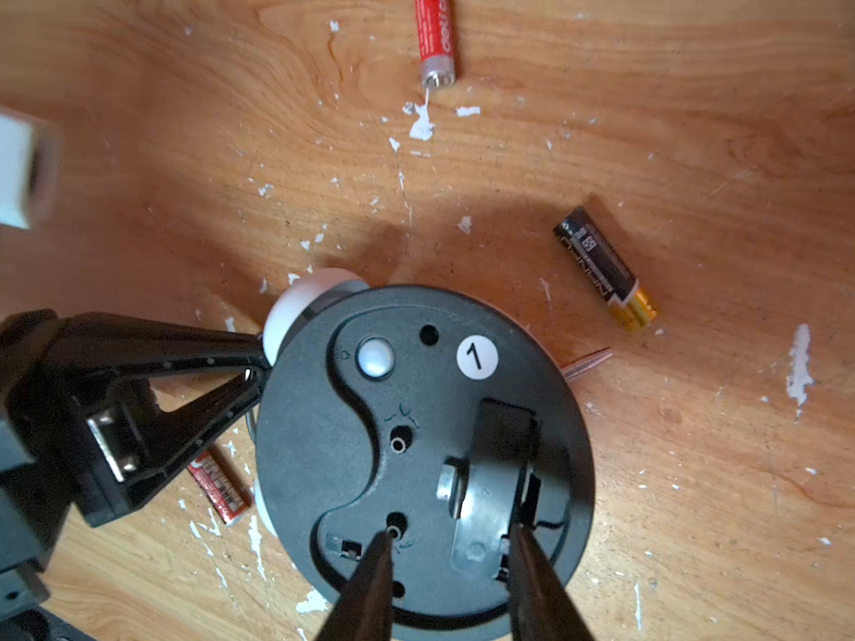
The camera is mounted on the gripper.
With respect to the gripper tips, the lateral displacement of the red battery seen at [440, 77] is 0.007 meters to the left.
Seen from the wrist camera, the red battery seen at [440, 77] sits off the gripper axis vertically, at 0.105 meters up.
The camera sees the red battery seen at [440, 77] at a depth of 0.153 meters.
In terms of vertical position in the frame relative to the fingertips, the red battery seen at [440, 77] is further up.
